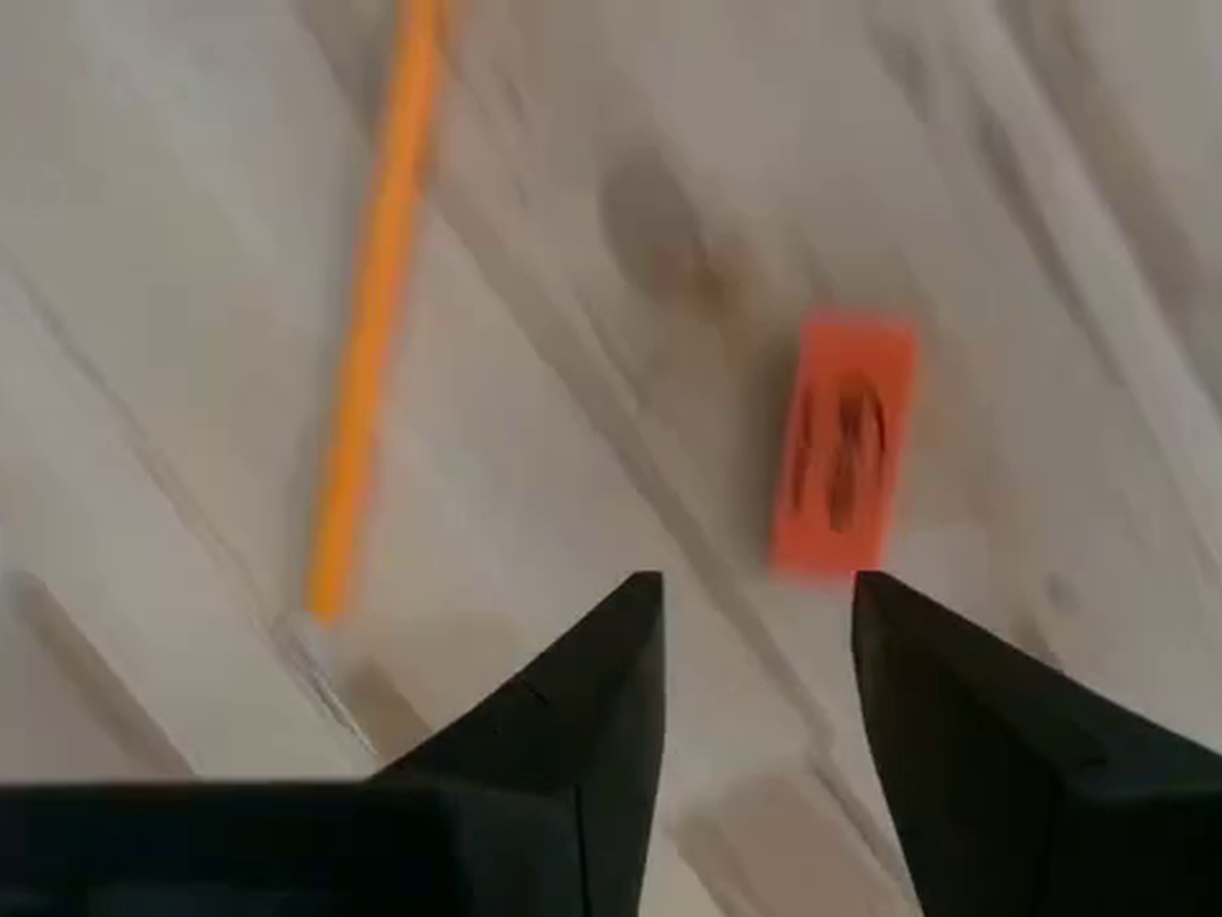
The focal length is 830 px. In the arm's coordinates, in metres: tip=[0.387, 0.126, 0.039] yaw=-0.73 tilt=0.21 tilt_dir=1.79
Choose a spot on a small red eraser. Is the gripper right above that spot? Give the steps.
Small red eraser: at (843, 477)
Going straight down, the gripper lands at: (787, 520)
Offset right in the picture ~ 0.009 m
Offset up in the picture ~ 0.008 m
Picture right, in the arm's axes = (cos(yaw), sin(yaw)) = (cos(-0.73), sin(-0.73)) = (0.745, -0.667)
Picture up, in the arm's axes = (-sin(yaw), cos(yaw)) = (0.667, 0.745)
Move = offset right * picture right + offset up * picture up = 0.009 * (0.745, -0.667) + 0.008 * (0.667, 0.745) = (0.012, 0.000) m
Target = tip + move = (0.387, 0.126) + (0.012, 0.000) = (0.399, 0.126) m
Distance to move = sqrt(0.012**2 + 0.000**2) = 0.012 m
Lined up (within 0.02 m)? 0.012 < 0.02, so yes
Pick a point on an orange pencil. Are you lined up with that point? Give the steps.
Orange pencil: at (375, 332)
Going straight down, the gripper lands at: (787, 520)
Offset right in the picture ~ -0.076 m
Offset up in the picture ~ 0.031 m
Picture right, in the arm's axes = (cos(yaw), sin(yaw)) = (cos(-0.73), sin(-0.73)) = (0.745, -0.667)
Picture up, in the arm's axes = (-sin(yaw), cos(yaw)) = (0.667, 0.745)
Move = offset right * picture right + offset up * picture up = -0.076 * (0.745, -0.667) + 0.031 * (0.667, 0.745) = (-0.036, 0.074) m
Target = tip + move = (0.387, 0.126) + (-0.036, 0.074) = (0.351, 0.200) m
Distance to move = sqrt((-0.036)**2 + 0.074**2) = 0.082 m
Lined up (within 0.02 m)? 0.082 >= 0.02, so no
